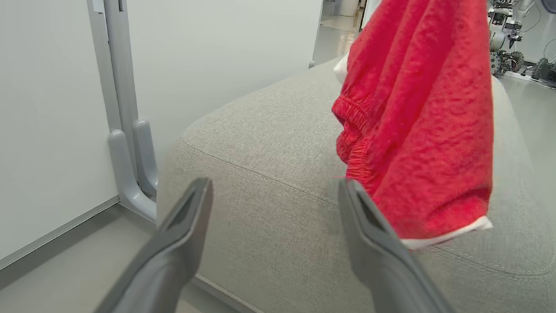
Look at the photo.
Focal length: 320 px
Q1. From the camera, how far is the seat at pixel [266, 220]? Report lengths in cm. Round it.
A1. 40 centimetres.

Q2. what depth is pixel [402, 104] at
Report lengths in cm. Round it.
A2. The camera is 25 centimetres from pixel [402, 104].

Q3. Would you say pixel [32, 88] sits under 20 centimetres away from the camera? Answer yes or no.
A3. No

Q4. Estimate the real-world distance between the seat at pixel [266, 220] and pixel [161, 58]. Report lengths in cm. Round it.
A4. Roughly 51 centimetres in a straight line.

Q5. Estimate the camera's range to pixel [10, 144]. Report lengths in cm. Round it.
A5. I'd estimate 49 centimetres.

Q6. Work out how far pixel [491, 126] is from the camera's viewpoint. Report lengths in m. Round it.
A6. About 0.22 metres.

